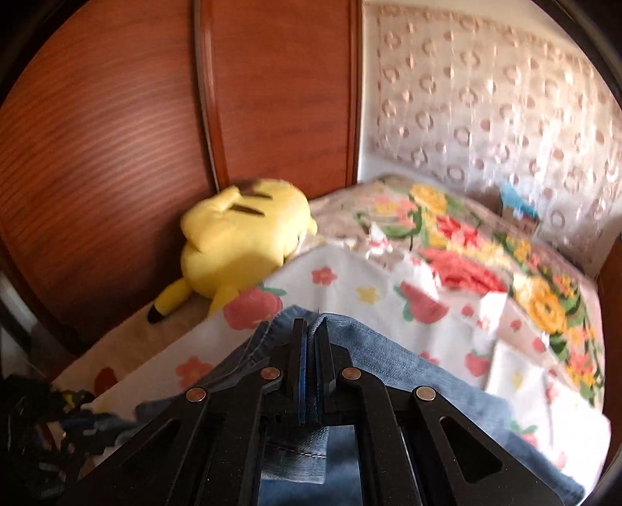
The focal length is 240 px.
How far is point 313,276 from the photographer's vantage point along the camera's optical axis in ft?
1.019

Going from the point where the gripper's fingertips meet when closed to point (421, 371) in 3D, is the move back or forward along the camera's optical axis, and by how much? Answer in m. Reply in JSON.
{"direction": "forward", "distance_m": 0.031}

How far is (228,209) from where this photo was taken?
21.87 inches

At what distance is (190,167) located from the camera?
1.921 ft

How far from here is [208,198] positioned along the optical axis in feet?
2.229

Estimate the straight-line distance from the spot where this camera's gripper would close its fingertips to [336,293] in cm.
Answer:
16.5

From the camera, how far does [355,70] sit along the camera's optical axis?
2.565 ft

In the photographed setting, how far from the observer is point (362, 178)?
209.6cm

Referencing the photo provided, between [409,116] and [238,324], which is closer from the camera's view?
[238,324]

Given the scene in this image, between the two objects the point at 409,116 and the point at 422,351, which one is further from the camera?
the point at 409,116

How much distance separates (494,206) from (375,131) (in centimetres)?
111.9

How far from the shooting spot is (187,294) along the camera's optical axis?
0.540 meters

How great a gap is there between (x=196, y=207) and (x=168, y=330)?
0.290 metres

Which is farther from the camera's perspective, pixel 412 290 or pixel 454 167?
pixel 454 167

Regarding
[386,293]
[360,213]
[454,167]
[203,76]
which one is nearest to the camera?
[386,293]

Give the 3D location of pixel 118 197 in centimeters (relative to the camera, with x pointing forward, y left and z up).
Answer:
(46.2, 48.1, 17.2)

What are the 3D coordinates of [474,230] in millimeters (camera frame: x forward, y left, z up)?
(861, -716, 149)

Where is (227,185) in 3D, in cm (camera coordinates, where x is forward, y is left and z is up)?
(67.2, 23.9, 23.7)

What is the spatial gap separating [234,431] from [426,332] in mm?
250

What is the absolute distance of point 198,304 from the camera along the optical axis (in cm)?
53.5

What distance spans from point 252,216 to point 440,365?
0.484m

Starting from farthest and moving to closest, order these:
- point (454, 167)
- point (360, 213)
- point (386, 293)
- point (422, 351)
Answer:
point (454, 167) > point (360, 213) > point (386, 293) > point (422, 351)

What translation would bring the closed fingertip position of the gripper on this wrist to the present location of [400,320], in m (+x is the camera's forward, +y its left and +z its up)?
(0.130, -0.104, -0.026)

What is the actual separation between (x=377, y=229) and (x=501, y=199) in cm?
124.6

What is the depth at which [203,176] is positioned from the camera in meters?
0.632

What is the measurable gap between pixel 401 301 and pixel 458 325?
0.080 meters

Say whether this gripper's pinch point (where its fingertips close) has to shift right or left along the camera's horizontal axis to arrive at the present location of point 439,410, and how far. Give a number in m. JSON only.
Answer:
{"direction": "right", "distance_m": 0.039}
